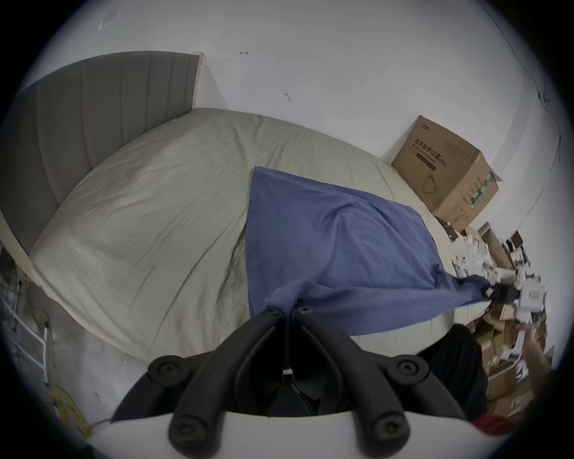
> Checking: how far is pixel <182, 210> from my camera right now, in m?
approximately 0.273 meters
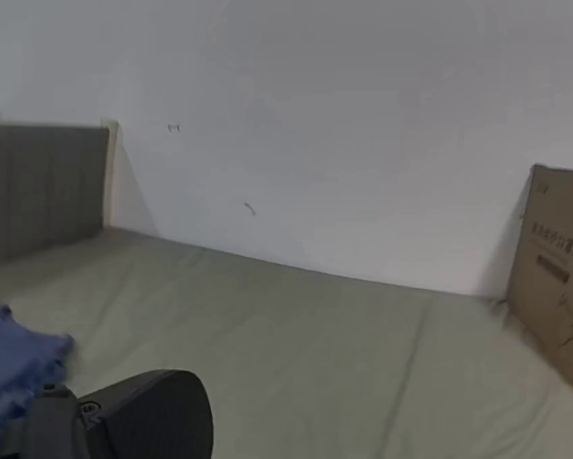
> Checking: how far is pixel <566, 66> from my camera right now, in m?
approximately 0.953 meters
